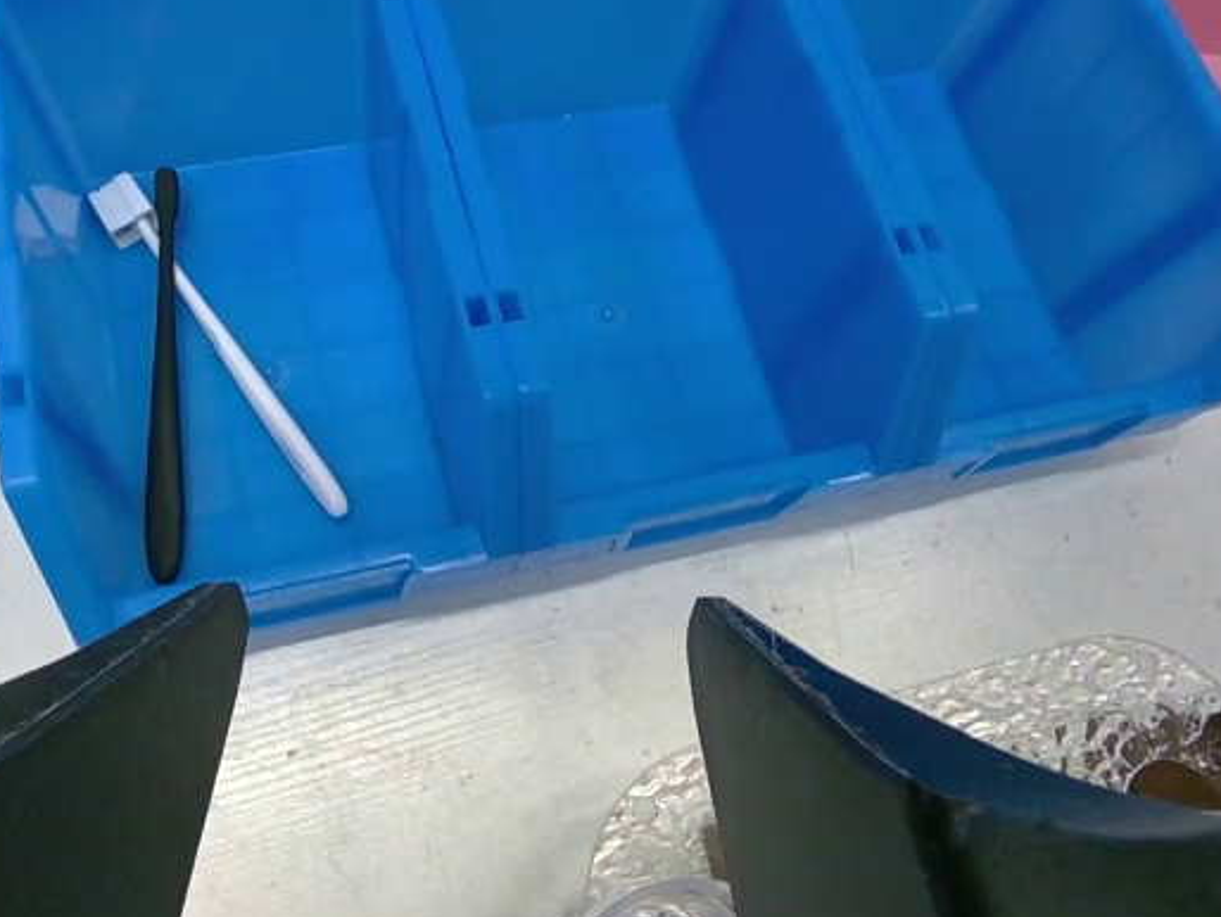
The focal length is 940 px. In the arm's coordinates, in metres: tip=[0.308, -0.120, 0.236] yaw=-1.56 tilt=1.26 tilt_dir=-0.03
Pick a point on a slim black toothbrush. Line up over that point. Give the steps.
Slim black toothbrush: at (165, 376)
Going straight down, the gripper lands at: (421, 758)
Offset right in the image: about -0.112 m
Offset up in the image: about 0.149 m
Image right, in the arm's axes = (cos(yaw), sin(yaw)) = (cos(-1.56), sin(-1.56)) = (0.011, -1.000)
Image up, in the arm's axes = (-sin(yaw), cos(yaw)) = (1.000, 0.011)
Move = offset right * image right + offset up * image up = -0.112 * (0.011, -1.000) + 0.149 * (1.000, 0.011) = (0.148, 0.114) m
Target = tip + move = (0.308, -0.120) + (0.148, 0.114) = (0.456, -0.006) m
Distance to move = sqrt(0.148^2 + 0.114^2) = 0.187 m
Lined up before the move (within 0.02 m)? 0.187 >= 0.02, so no
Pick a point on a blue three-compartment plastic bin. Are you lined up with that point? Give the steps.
Blue three-compartment plastic bin: at (450, 234)
Going straight down, the gripper lands at: (421, 758)
Offset right in the image: about 0.000 m
Offset up in the image: about 0.152 m
Image right, in the arm's axes = (cos(yaw), sin(yaw)) = (cos(-1.56), sin(-1.56)) = (0.011, -1.000)
Image up, in the arm's axes = (-sin(yaw), cos(yaw)) = (1.000, 0.011)
Move = offset right * image right + offset up * image up = 0.000 * (0.011, -1.000) + 0.152 * (1.000, 0.011) = (0.152, 0.002) m
Target = tip + move = (0.308, -0.120) + (0.152, 0.002) = (0.460, -0.118) m
Distance to move = sqrt(0.152^2 + 0.002^2) = 0.152 m
Lined up (within 0.02 m)? 0.152 >= 0.02, so no
